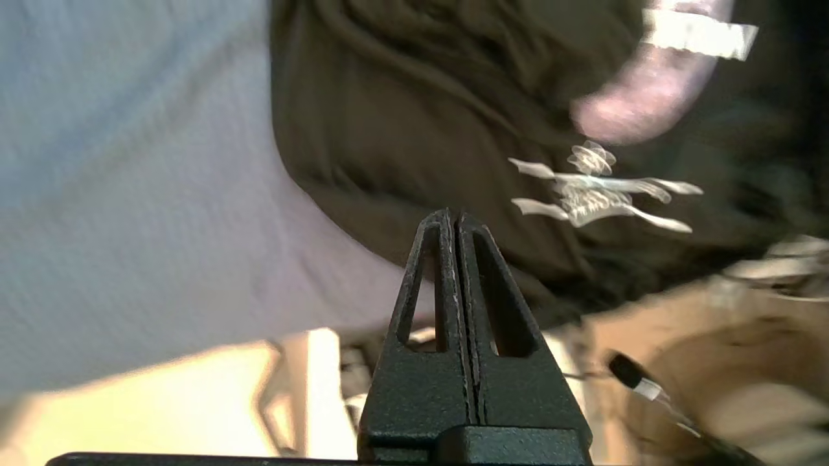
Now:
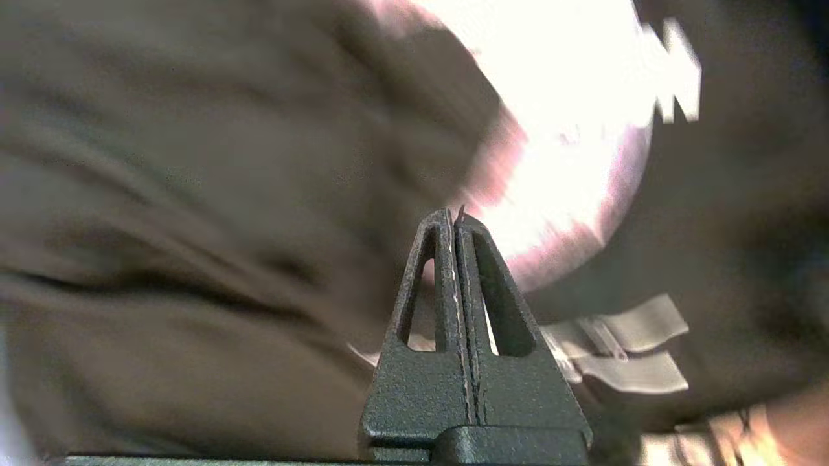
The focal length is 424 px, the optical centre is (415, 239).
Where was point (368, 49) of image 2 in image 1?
out of view
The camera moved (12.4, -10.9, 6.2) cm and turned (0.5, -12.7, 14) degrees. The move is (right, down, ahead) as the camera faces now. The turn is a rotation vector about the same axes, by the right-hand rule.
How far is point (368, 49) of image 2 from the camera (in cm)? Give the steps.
In image 1: out of view, so can't triangulate
Depth ≈ 14.8 cm
